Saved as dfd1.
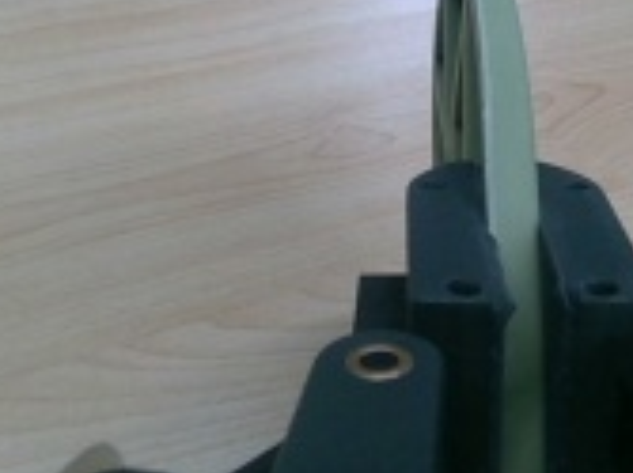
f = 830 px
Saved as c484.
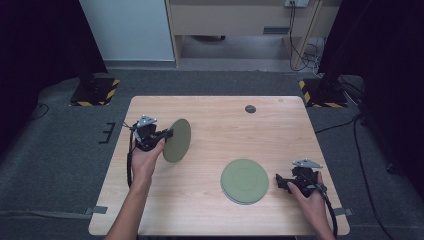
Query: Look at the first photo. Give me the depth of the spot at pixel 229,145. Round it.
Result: 11 inches or so.
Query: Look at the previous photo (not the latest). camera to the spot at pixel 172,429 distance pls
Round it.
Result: Roughly 9 inches from the viewpoint.
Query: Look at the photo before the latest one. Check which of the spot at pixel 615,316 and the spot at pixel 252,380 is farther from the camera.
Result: It's the spot at pixel 252,380.
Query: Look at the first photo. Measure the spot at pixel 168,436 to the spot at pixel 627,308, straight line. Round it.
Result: It comes to 7 inches.
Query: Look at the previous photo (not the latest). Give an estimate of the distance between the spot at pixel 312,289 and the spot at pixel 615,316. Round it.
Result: Looks like 7 inches.
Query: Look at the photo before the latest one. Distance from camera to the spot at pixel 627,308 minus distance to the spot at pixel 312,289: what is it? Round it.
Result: Something like -7 inches.
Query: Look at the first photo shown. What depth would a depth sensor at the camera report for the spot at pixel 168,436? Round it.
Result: Somewhere near 9 inches.
